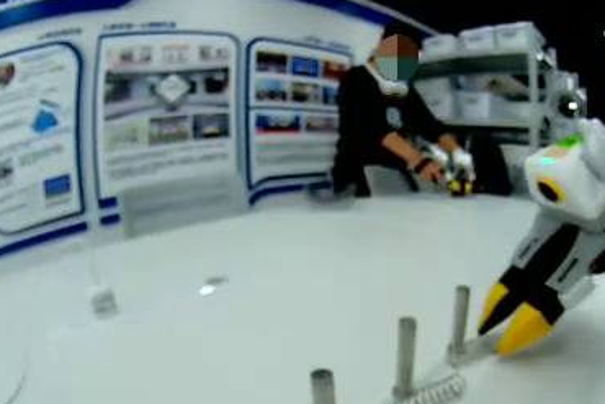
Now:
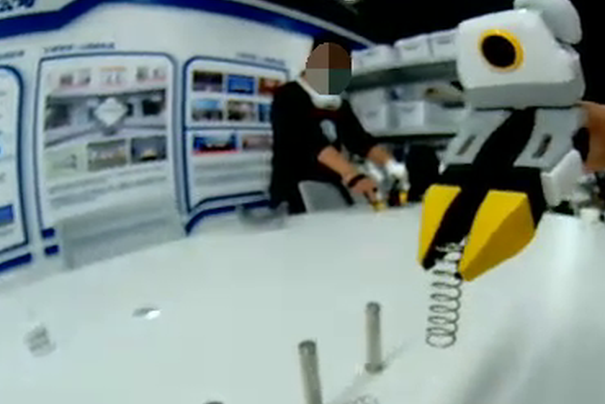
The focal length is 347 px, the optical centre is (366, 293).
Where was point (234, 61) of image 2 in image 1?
[298, 44]
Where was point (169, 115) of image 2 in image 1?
[232, 94]
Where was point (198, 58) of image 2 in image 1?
[262, 39]
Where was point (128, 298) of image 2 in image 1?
[196, 269]
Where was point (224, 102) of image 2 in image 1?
[288, 83]
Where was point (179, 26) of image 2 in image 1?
[241, 8]
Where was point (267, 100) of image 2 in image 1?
[332, 83]
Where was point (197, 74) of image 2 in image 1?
[260, 55]
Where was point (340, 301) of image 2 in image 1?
[419, 285]
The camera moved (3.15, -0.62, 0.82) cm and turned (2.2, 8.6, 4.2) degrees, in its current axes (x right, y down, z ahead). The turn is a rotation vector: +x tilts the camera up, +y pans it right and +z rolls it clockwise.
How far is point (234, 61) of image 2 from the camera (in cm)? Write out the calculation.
Same point in image 1: (298, 44)
Lens distortion: too large to triangulate
Depth ≈ 197.7 cm
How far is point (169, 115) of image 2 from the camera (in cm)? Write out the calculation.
Same point in image 1: (232, 94)
Lens distortion: too large to triangulate
Depth ≈ 173.1 cm
